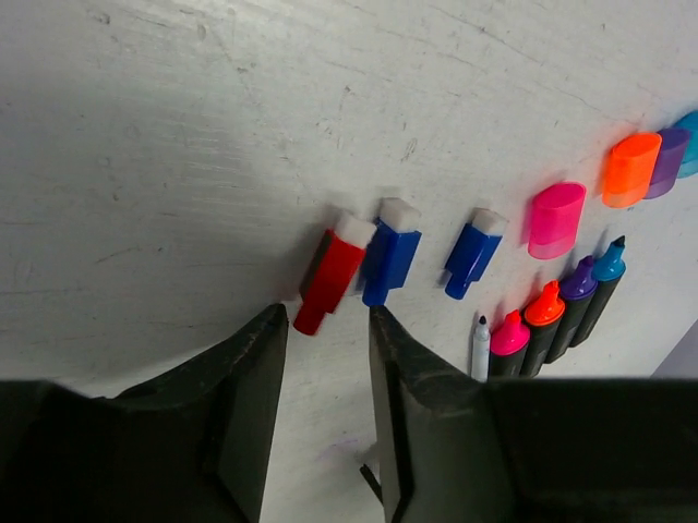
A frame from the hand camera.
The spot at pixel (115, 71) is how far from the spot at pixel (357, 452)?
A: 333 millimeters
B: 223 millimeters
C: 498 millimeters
B: 223 millimeters
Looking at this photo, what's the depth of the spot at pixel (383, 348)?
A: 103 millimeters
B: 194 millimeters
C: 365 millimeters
A: 103 millimeters
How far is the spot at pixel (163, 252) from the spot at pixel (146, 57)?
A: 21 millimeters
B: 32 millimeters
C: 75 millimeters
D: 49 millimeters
D: 49 millimeters
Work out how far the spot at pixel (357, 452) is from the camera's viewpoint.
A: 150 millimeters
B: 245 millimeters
B: 245 millimeters
